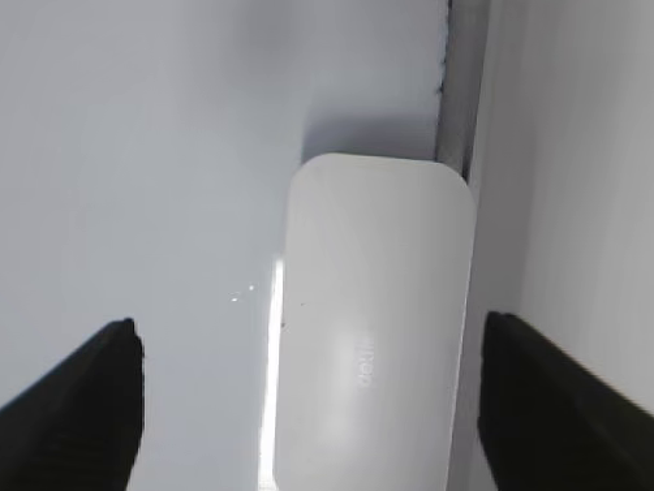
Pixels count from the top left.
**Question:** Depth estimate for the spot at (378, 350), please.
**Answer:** 0.238 metres

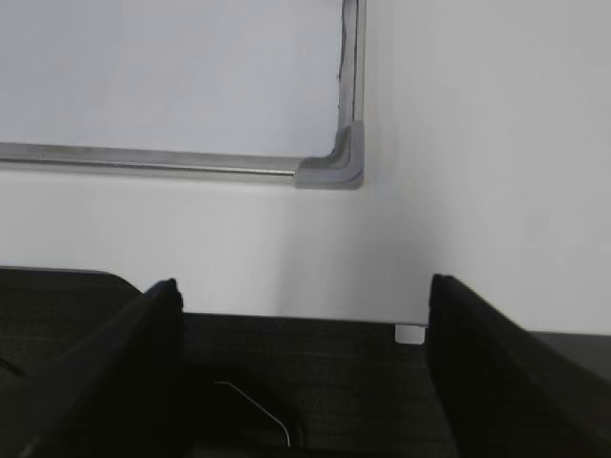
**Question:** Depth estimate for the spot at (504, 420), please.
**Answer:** 0.080 metres

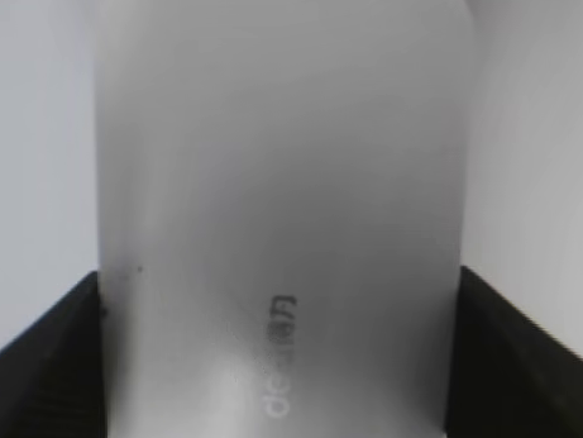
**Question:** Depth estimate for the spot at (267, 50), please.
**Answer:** 0.097 metres

